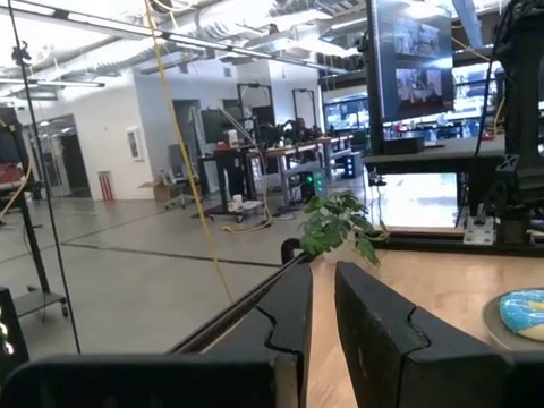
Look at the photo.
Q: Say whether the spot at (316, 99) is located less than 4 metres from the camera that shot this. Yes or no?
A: No
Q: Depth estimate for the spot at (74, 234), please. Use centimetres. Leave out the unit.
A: 445.6
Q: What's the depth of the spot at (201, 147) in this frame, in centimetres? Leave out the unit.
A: 505.0
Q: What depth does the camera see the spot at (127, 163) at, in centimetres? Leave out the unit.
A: 564.8
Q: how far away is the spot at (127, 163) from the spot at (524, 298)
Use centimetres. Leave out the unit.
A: 582.4
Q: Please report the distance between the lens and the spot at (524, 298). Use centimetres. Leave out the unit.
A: 44.1
